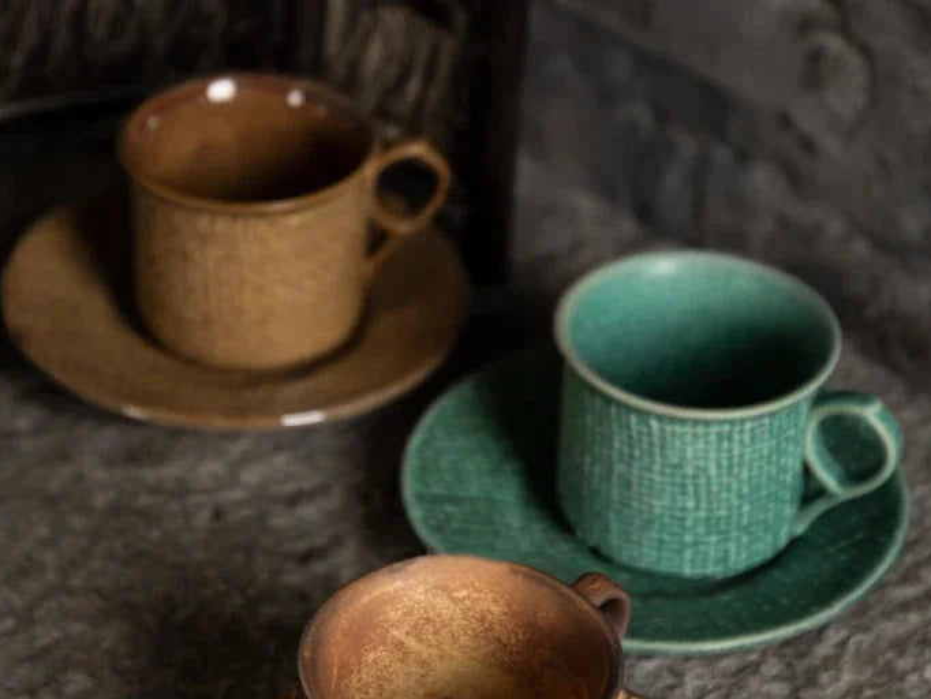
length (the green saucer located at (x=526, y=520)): 5.6 inches
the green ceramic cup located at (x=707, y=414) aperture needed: 3.9 inches
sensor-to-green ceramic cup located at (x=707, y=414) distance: 31.9 inches
